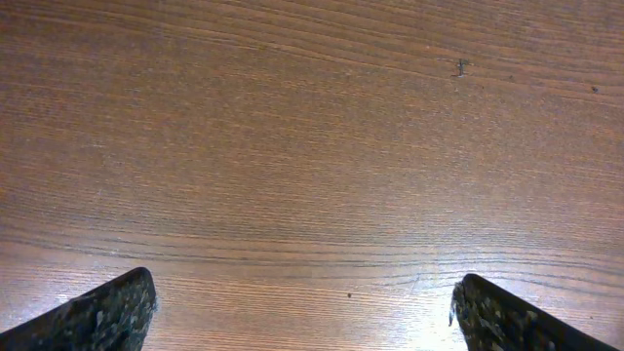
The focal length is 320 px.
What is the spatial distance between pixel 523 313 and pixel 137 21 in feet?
0.854

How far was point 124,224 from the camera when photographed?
0.233 meters

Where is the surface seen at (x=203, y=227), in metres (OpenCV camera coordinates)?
(-0.083, 0.039, 0.239)

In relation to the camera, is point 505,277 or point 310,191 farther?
point 505,277

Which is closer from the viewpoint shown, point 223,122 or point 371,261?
point 223,122

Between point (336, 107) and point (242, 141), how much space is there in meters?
0.074

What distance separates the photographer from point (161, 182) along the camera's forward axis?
0.232 m

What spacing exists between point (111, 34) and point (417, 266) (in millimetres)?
287

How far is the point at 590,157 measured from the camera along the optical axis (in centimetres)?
26.3

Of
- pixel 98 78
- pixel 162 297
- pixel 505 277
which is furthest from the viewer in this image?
pixel 505 277

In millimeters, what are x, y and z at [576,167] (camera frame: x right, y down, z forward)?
(222, -8, 263)

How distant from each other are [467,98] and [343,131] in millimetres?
101

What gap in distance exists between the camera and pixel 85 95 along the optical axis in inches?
8.60

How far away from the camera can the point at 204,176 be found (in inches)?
9.22

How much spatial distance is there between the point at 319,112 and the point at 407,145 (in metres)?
0.073

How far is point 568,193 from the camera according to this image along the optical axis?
0.266 m

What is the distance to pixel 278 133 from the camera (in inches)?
9.25

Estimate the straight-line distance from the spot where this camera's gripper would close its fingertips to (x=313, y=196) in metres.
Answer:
0.150

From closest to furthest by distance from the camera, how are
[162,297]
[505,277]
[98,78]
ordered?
[98,78]
[162,297]
[505,277]

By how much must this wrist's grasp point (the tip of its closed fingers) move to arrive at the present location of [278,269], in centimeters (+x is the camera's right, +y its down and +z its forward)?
(-2.6, 4.0, 15.4)

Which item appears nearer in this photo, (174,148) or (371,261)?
(174,148)

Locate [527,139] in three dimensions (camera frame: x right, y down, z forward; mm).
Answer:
(175, -30, 255)

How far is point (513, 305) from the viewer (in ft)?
0.240

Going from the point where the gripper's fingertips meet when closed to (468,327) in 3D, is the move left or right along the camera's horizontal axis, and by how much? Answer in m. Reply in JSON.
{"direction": "right", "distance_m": 0.046}

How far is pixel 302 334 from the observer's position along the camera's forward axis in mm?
260

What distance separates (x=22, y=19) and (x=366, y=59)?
23.4 centimetres

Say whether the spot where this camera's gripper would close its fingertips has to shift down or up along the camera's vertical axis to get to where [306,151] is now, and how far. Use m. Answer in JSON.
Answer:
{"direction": "up", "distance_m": 0.052}
